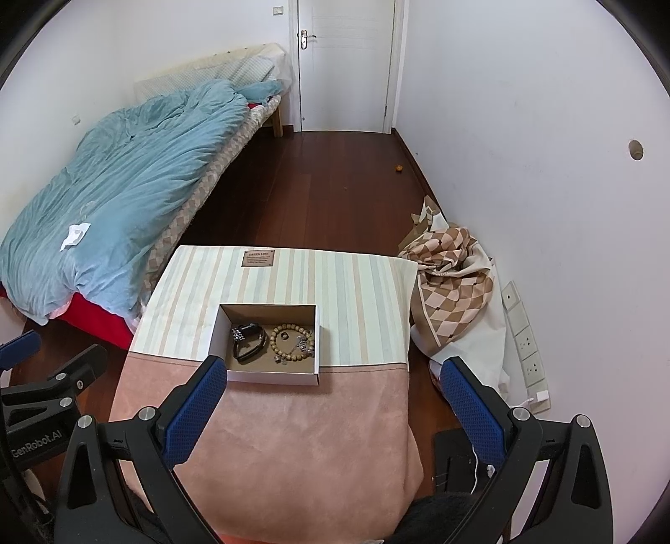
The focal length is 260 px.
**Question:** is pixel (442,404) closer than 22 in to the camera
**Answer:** No.

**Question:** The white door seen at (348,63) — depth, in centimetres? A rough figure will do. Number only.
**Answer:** 159

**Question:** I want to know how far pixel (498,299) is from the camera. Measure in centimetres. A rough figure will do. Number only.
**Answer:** 76

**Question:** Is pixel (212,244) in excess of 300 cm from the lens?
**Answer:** No.

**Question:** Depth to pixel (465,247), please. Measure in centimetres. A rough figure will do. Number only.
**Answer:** 87

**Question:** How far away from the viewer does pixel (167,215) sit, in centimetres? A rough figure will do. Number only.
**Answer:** 61

